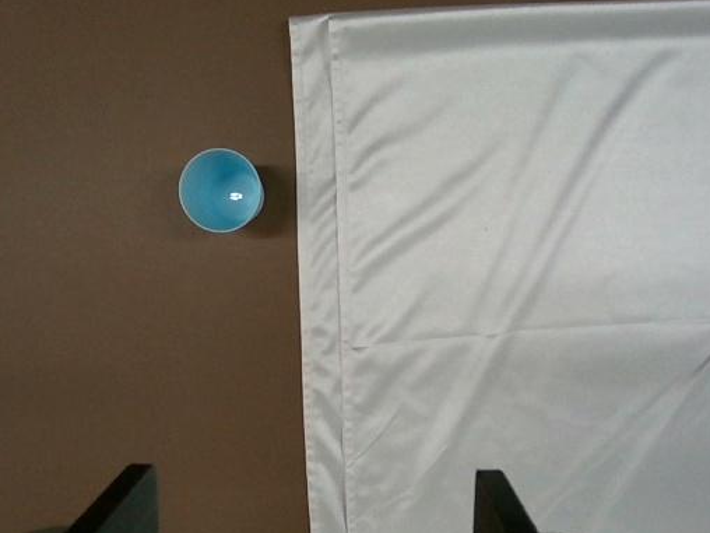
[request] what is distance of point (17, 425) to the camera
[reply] 0.592 m.
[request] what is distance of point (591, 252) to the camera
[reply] 0.589 m.
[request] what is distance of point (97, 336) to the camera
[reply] 0.589 m.
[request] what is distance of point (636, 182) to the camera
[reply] 0.586 m.
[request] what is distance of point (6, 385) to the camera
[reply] 0.589 m.
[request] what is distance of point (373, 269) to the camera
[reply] 0.588 m.
